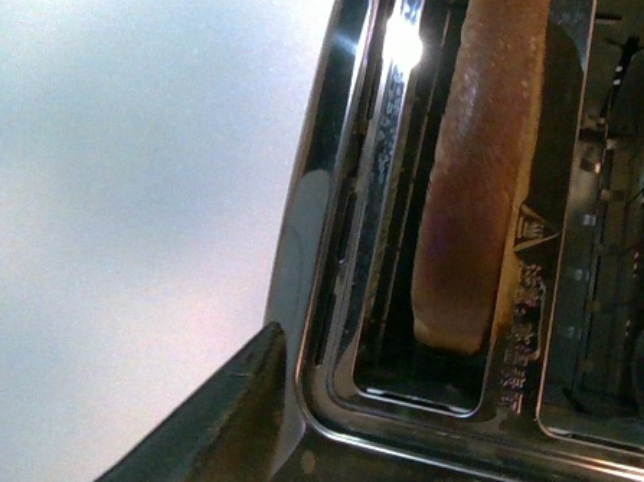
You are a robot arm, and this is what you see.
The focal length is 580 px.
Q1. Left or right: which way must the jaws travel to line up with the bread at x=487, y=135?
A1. Easy: right.

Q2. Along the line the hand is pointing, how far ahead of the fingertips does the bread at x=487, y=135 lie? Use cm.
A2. Looks like 5.6 centimetres.

